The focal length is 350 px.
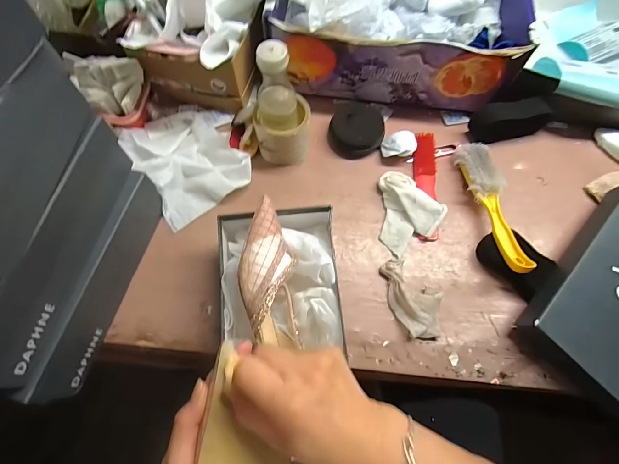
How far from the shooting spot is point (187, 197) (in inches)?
22.27

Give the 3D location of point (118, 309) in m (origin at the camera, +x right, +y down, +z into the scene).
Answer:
(-0.275, 0.112, 0.499)

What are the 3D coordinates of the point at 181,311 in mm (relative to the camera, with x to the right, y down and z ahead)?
(-184, 114, 497)

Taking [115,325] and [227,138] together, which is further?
[227,138]

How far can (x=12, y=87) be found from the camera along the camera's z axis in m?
0.297

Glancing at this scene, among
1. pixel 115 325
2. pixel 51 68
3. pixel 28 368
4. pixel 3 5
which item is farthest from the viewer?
pixel 115 325

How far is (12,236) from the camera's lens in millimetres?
318

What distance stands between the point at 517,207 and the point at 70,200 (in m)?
0.641

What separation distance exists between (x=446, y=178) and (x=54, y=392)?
0.631 m

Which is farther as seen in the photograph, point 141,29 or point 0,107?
point 141,29

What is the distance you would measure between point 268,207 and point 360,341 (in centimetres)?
22.6

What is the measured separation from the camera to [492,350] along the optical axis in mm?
480

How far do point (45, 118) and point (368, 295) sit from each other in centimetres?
43.4

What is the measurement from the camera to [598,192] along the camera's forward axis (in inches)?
21.91

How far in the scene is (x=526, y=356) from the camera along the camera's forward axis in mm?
472

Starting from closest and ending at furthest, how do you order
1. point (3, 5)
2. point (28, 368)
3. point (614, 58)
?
point (3, 5) → point (28, 368) → point (614, 58)

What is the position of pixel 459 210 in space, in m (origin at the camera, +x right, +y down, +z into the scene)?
(0.245, -0.036, 0.566)

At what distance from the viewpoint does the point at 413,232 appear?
0.541m

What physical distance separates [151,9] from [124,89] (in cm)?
13.0

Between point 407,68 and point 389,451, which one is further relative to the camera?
point 407,68

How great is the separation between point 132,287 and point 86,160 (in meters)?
0.201

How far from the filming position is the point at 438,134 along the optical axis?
0.617 meters

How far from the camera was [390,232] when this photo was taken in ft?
1.778
